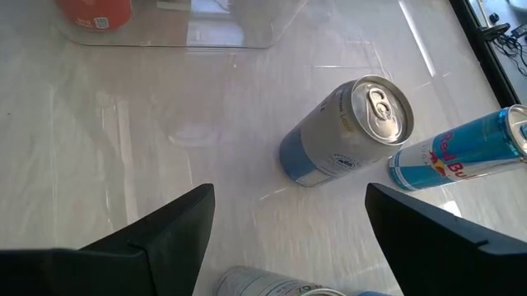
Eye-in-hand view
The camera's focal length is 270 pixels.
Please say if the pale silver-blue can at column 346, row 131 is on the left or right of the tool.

right

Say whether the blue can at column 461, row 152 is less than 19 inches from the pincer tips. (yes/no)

Yes

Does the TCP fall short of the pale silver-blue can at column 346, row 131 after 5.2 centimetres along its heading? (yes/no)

Yes

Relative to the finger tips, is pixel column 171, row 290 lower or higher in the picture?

Lower

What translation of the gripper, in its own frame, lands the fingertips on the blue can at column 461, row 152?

6.6 inches right, 1.3 inches down, 5.2 inches forward

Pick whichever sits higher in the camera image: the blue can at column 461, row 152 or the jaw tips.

The blue can at column 461, row 152

